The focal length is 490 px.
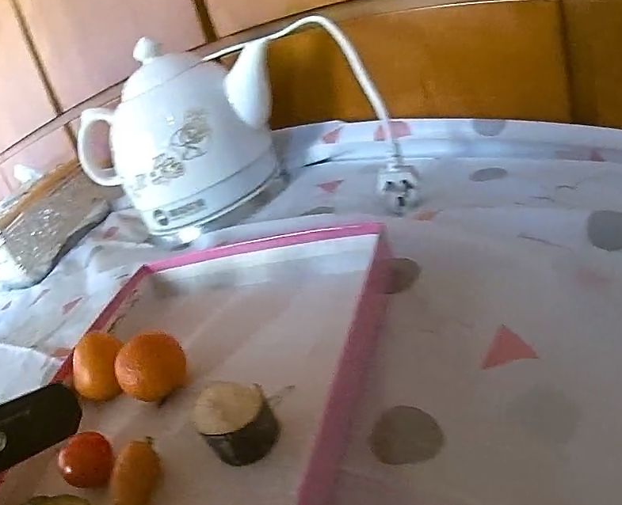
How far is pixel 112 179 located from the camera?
1.628ft

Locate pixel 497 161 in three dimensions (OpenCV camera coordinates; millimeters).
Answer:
(154, -84, 393)

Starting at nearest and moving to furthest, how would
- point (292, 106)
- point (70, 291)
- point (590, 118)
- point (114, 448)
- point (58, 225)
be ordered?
point (114, 448)
point (590, 118)
point (70, 291)
point (292, 106)
point (58, 225)

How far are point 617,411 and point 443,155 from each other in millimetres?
303

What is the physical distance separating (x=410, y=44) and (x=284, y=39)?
0.448 ft

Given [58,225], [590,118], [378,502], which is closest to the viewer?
[378,502]

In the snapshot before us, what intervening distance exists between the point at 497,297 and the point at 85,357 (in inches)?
9.31

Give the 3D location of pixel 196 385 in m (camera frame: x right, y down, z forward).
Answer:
(-0.064, 0.070, 0.255)

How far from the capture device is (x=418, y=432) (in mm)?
184

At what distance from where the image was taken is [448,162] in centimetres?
41.7

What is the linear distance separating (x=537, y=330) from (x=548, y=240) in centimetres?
7.9

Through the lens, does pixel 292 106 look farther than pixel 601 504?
Yes

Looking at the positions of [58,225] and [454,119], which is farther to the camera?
[58,225]

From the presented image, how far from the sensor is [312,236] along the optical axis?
0.992 ft

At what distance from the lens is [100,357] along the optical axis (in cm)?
26.5

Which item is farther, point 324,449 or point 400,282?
point 400,282

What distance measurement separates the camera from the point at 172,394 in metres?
0.254

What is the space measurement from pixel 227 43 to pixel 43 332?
36.6 cm

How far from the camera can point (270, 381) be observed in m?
0.236

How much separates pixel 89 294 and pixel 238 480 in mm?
311

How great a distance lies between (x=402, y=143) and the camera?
44.2 cm

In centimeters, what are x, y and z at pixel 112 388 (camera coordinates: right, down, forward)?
(-11.9, 7.3, 26.5)

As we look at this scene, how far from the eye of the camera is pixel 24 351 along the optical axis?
391mm
